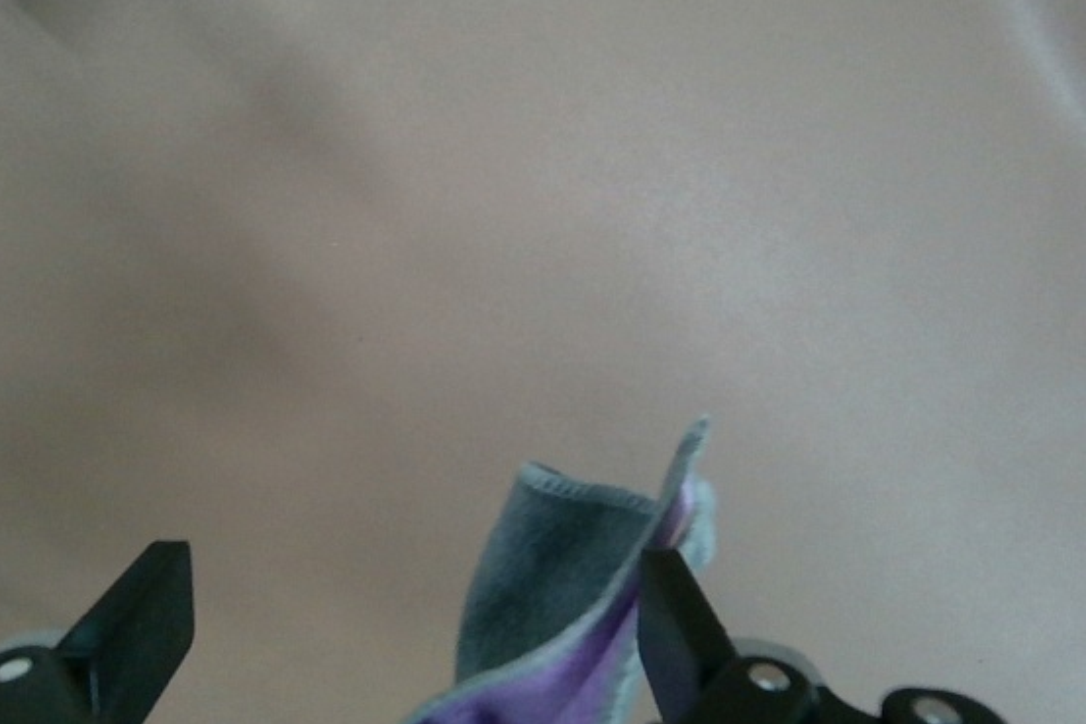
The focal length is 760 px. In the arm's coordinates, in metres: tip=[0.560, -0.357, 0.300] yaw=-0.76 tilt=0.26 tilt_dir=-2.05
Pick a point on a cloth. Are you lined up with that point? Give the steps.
Cloth: at (530, 668)
Spot straight below the gripper: (407, 238)
Error right in the image: about 0.025 m
Error up in the image: about -0.027 m
Image right, in the arm's axes = (cos(yaw), sin(yaw)) = (cos(-0.76), sin(-0.76)) = (0.725, -0.689)
Image up, in the arm's axes = (-sin(yaw), cos(yaw)) = (0.689, 0.725)
Move = error right * image right + error up * image up = 0.025 * (0.725, -0.689) + (-0.027) * (0.689, 0.725) = (0.000, -0.037) m
Goal = tip + move = (0.560, -0.357) + (0.000, -0.037) = (0.560, -0.394) m
Distance to move = sqrt(0.000^2 + (-0.037)^2) = 0.037 m
Lined up (within 0.02 m)? 0.037 >= 0.02, so no
